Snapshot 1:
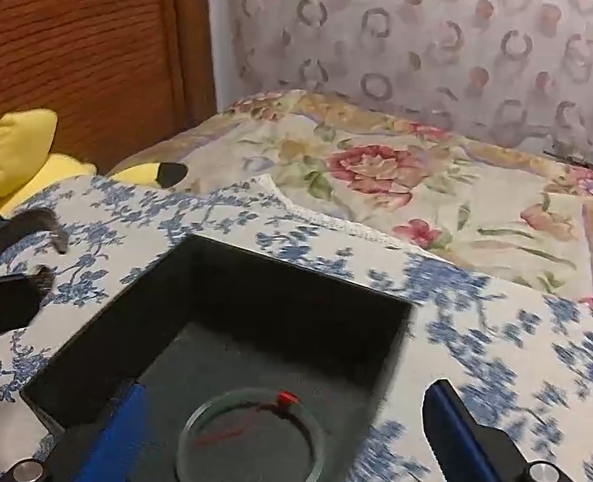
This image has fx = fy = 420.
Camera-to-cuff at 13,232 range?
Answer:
I'd estimate 152 mm.
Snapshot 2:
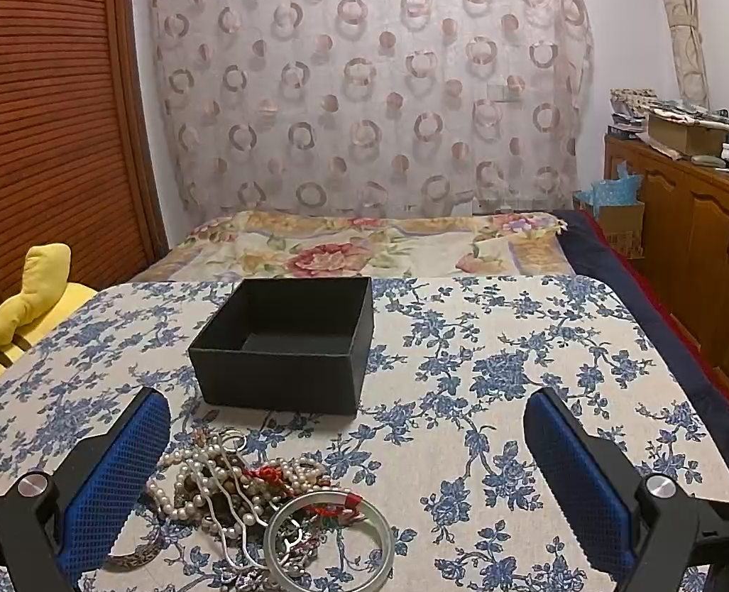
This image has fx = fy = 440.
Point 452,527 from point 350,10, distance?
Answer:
I'd say 2224 mm.
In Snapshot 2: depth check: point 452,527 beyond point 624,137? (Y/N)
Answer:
N
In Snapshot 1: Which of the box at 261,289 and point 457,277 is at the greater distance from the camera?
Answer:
That's point 457,277.
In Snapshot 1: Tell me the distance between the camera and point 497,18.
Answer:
About 1532 mm from the camera.
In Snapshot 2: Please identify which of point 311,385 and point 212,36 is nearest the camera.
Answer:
That's point 311,385.
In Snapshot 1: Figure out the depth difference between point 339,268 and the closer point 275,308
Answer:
Roughly 75 mm.
